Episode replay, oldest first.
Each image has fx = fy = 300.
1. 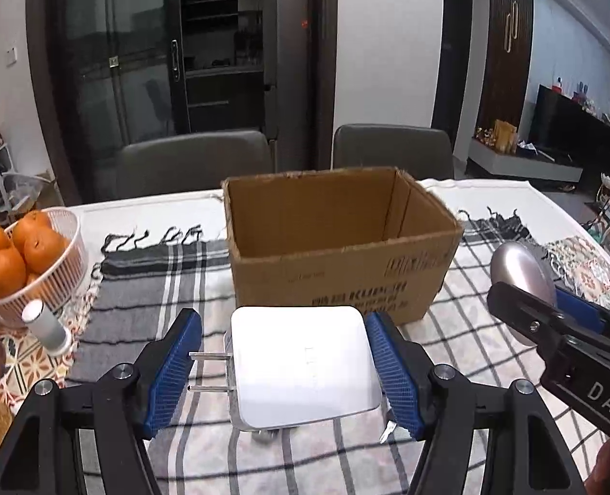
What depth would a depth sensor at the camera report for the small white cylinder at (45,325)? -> ~254 mm.
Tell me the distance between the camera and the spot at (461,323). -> ~364 mm.
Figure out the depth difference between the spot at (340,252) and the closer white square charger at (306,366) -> ~142 mm.
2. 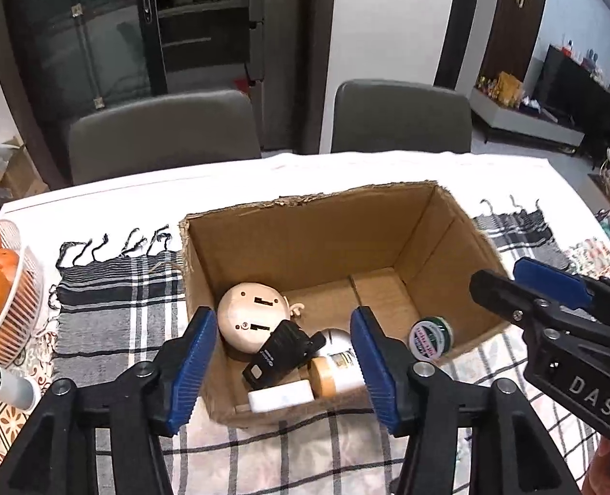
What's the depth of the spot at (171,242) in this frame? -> ~377 mm.
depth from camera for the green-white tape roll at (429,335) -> ~276 mm.
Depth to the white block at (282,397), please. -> ~225 mm.
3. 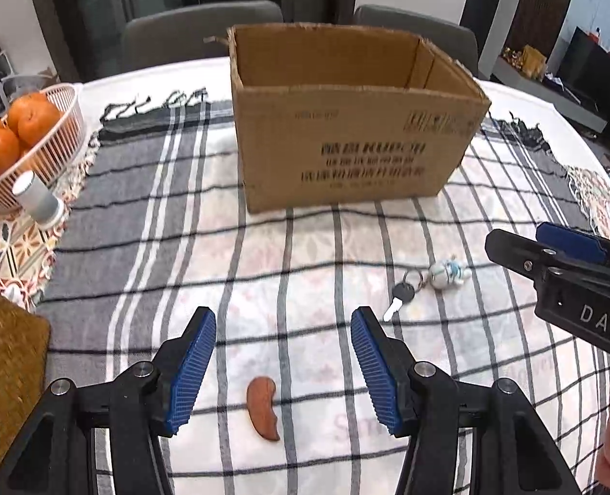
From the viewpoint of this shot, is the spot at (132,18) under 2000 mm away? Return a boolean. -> True
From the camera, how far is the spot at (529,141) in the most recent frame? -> ~451 mm.
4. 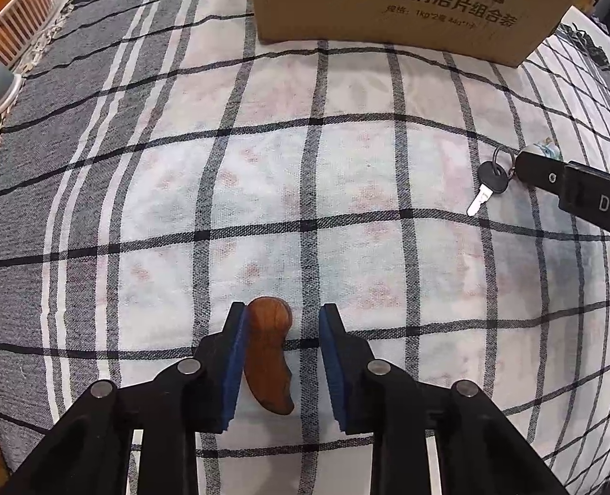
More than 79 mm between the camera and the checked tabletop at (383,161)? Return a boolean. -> True
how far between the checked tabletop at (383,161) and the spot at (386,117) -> ~31 mm.
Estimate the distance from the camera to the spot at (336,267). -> ~143 mm.
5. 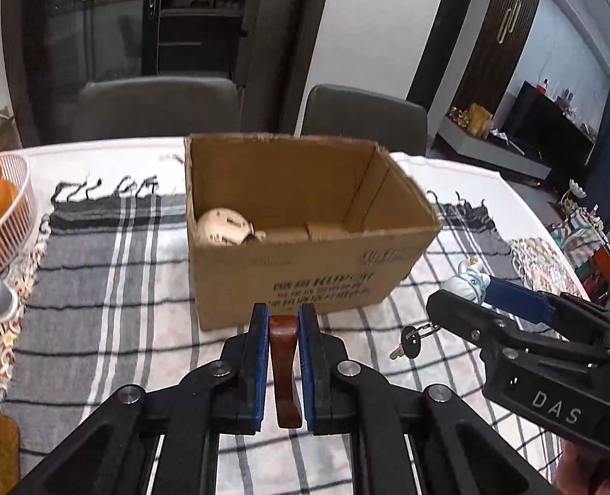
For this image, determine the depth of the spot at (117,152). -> ~465 mm.
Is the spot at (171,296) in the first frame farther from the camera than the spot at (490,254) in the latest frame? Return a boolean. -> False
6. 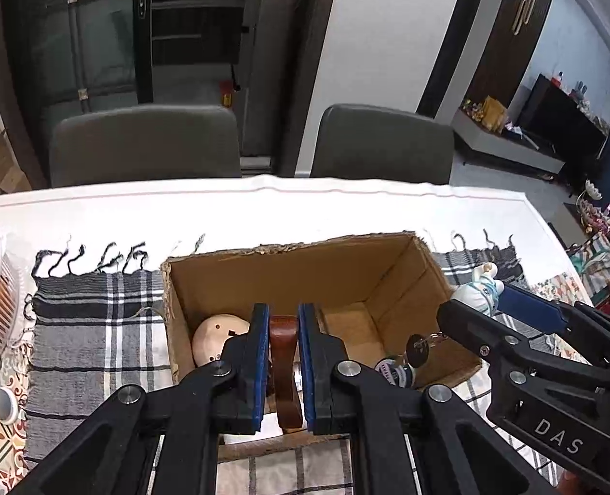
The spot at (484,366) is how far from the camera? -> ~366 mm.
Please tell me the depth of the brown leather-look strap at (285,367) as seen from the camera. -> ~117 mm.
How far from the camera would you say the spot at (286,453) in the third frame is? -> ~196 mm.
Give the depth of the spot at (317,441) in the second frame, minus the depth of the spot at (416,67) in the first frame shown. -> -1012 mm.
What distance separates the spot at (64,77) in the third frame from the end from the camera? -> ~156 mm.
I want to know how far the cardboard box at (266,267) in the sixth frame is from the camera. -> ~248 mm.
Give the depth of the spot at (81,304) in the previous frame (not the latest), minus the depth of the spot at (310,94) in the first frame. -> -1166 mm.
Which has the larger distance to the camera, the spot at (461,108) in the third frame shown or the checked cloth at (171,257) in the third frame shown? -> The checked cloth at (171,257) in the third frame shown.
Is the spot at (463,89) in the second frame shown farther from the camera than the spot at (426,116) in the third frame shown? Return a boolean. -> True
